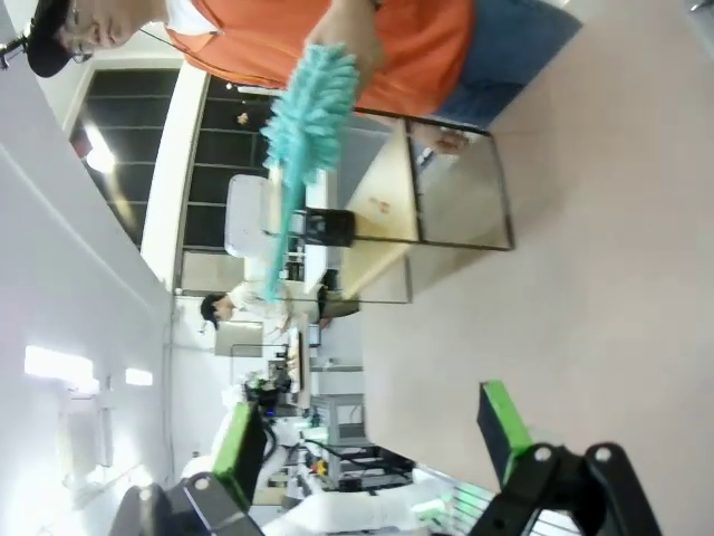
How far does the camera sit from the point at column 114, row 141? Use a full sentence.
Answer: The distance between the lens and the point at column 114, row 141 is 4.76 m.
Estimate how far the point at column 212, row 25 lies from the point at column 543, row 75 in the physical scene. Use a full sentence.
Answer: The point at column 543, row 75 and the point at column 212, row 25 are 0.57 m apart.
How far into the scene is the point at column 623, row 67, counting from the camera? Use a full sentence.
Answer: The camera sees the point at column 623, row 67 at a depth of 0.35 m.
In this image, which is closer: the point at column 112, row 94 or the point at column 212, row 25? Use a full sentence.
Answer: In the depth comparison of the point at column 112, row 94 and the point at column 212, row 25, the closer one is the point at column 212, row 25.
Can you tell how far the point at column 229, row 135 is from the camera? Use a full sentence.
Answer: The picture puts the point at column 229, row 135 at a depth of 5.16 m.
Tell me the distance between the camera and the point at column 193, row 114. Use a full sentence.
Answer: The distance between the camera and the point at column 193, row 114 comes out to 5.02 m.
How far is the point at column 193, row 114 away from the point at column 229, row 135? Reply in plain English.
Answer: Straight-line distance, the point at column 193, row 114 to the point at column 229, row 135: 0.61 m.
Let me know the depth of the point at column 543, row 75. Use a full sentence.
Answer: Along the camera's viewing axis, the point at column 543, row 75 is 0.53 m out.
